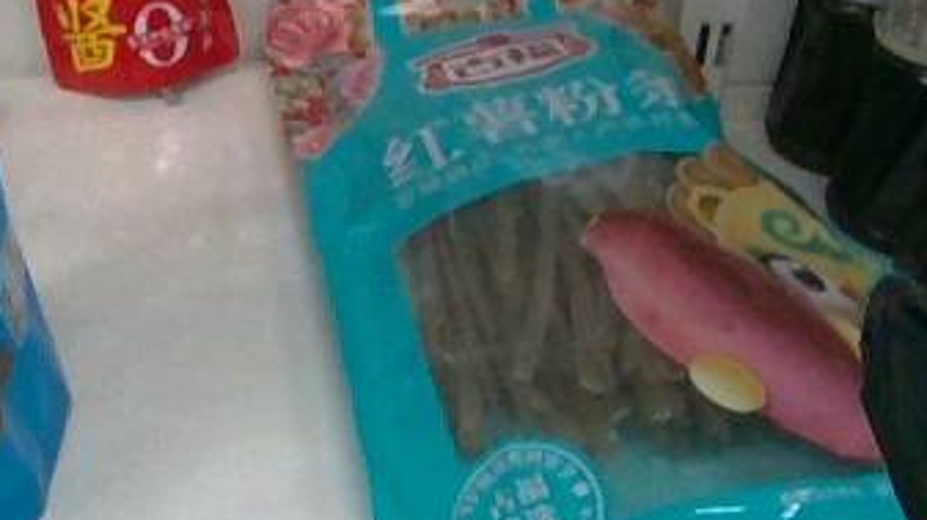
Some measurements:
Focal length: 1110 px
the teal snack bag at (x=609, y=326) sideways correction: right: 0.087 m
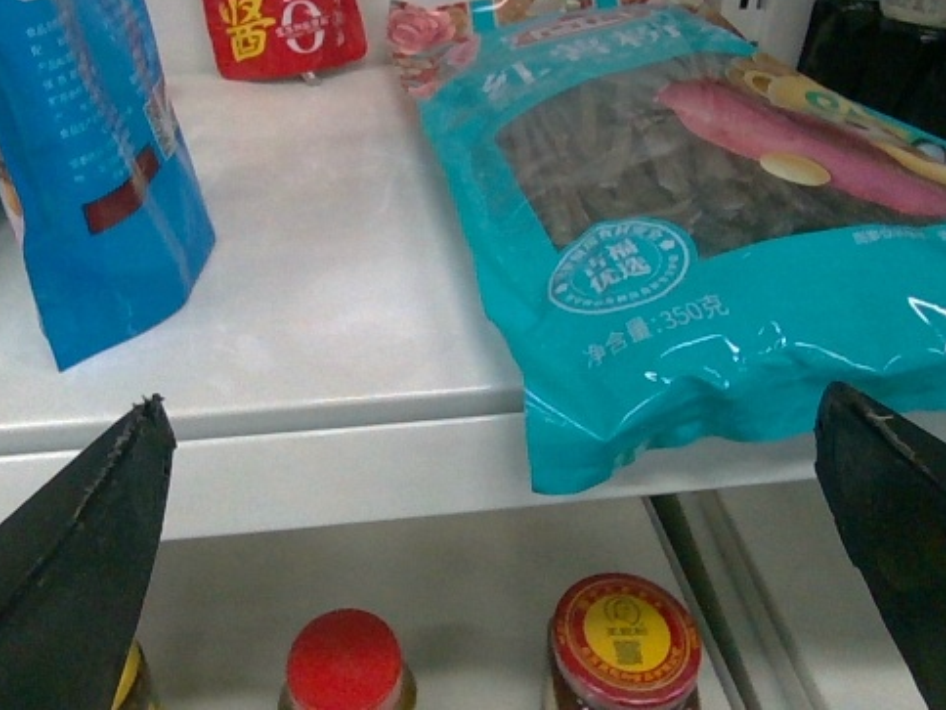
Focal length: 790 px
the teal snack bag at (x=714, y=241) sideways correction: right: 0.079 m
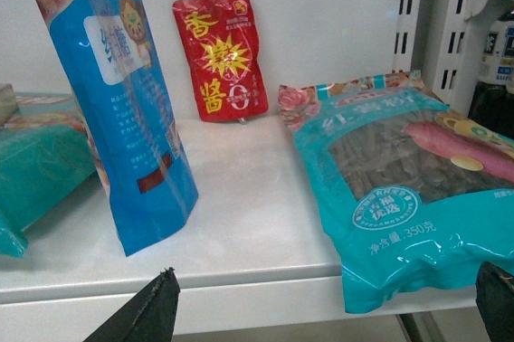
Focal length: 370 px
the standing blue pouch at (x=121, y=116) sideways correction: left: 0.105 m
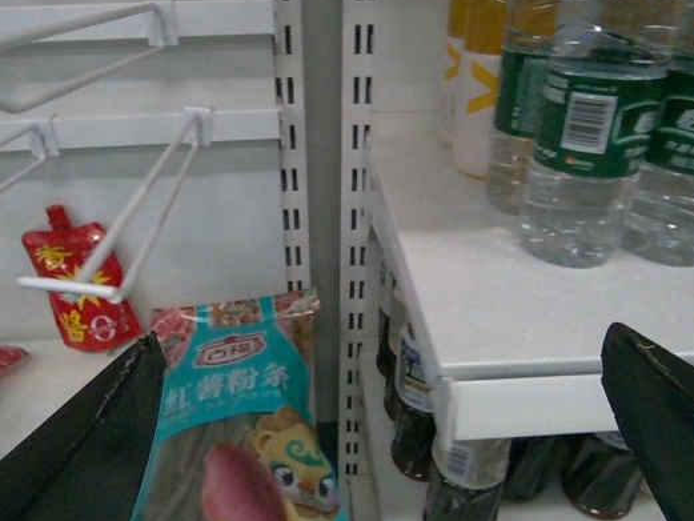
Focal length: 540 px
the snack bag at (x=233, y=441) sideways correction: left: 0.089 m
